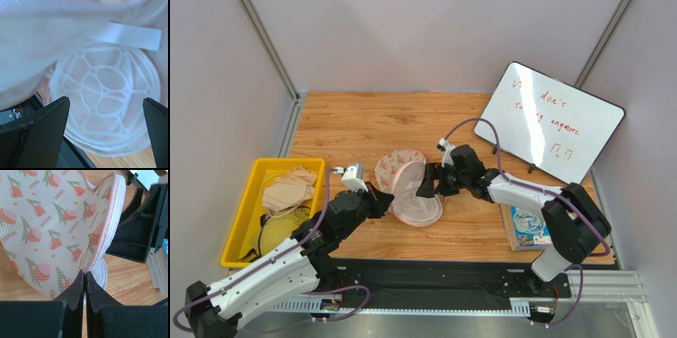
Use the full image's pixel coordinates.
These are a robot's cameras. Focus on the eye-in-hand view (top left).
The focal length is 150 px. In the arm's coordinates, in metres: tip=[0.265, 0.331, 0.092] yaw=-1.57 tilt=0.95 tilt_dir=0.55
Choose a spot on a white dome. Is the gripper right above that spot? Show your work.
White dome: at (105, 84)
Where the gripper would land: (135, 91)
Error right in the picture ≈ -0.044 m
Error up in the picture ≈ 0.008 m
Picture right, in the arm's axes = (cos(yaw), sin(yaw)) = (cos(-1.57), sin(-1.57)) = (0.001, -1.000)
Picture up, in the arm's axes = (-sin(yaw), cos(yaw)) = (1.000, 0.001)
Move = error right · picture right + error up · picture up = -0.044 · (0.001, -1.000) + 0.008 · (1.000, 0.001) = (0.008, 0.044) m
Goal = tip + move = (0.265, 0.331) + (0.008, 0.044) = (0.273, 0.375) m
Distance to move = √(0.008² + 0.044²) = 0.045 m
Lined up (within 0.02 m)? 0.045 ≥ 0.02, so no
